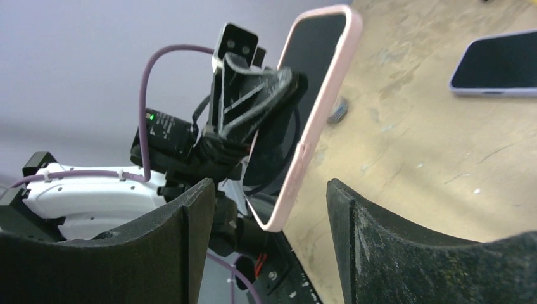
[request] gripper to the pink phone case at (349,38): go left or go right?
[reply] right
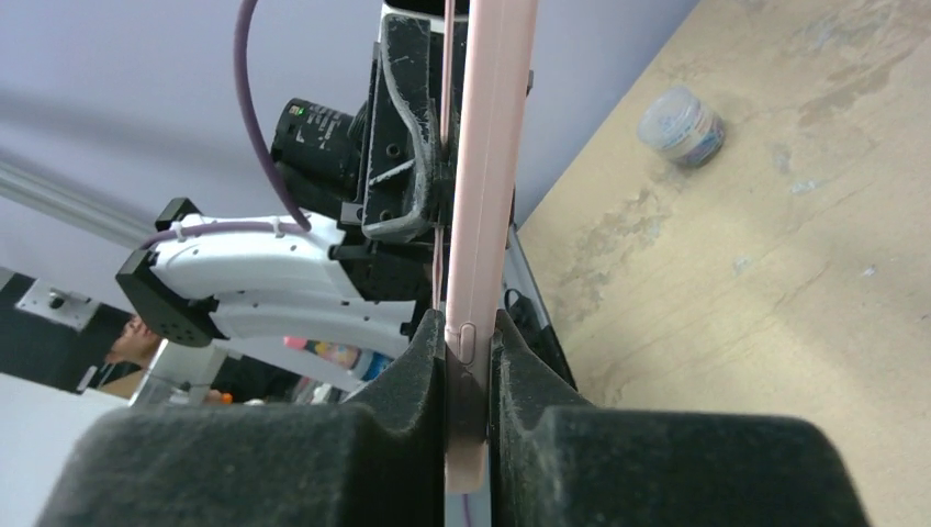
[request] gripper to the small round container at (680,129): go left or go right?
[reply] right
